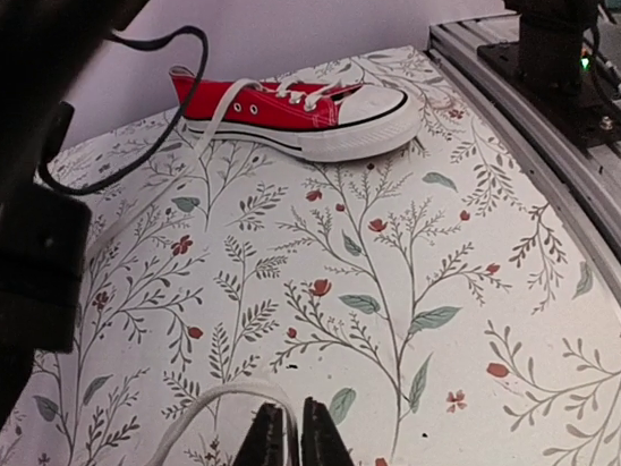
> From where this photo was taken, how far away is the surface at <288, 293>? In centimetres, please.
Looks like 22 cm.
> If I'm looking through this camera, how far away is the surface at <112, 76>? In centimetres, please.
47 cm from the camera.
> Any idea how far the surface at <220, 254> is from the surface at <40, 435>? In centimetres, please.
18 cm or so.
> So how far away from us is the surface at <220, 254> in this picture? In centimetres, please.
The depth is 26 cm.
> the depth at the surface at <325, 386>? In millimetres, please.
180 mm from the camera.
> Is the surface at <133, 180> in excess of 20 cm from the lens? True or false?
true
